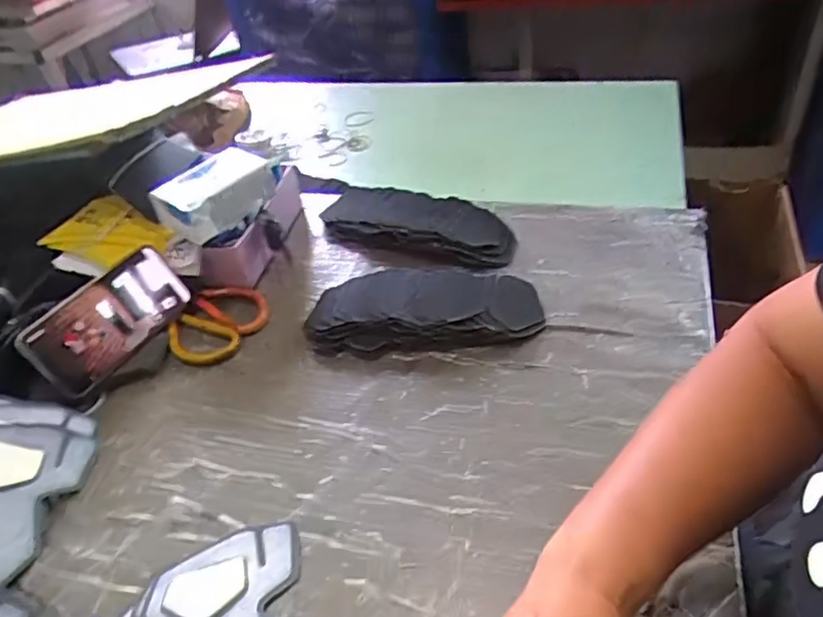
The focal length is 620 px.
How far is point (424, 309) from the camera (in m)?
0.582
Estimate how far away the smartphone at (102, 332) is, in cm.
60.1
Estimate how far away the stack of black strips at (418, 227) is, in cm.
70.9
